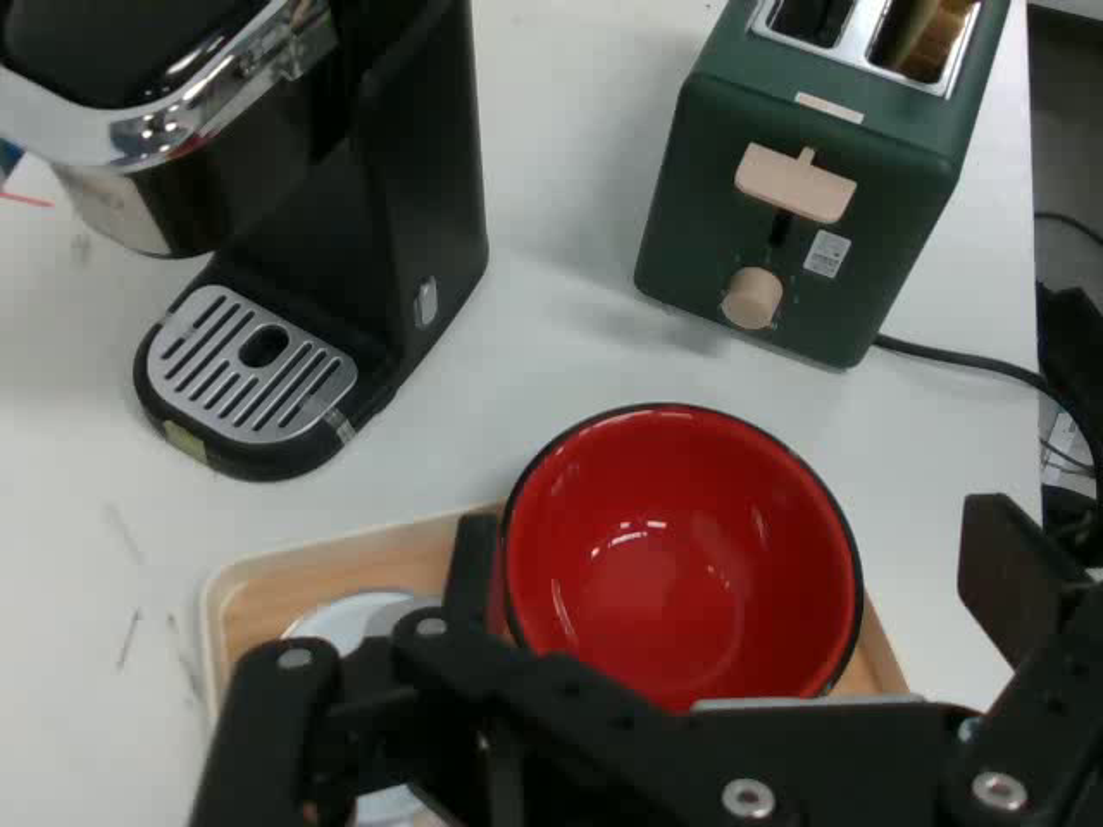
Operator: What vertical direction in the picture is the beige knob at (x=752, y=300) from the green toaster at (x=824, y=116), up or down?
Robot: down
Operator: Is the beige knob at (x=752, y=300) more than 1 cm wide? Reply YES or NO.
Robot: YES
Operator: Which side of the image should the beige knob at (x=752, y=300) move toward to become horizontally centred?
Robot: left
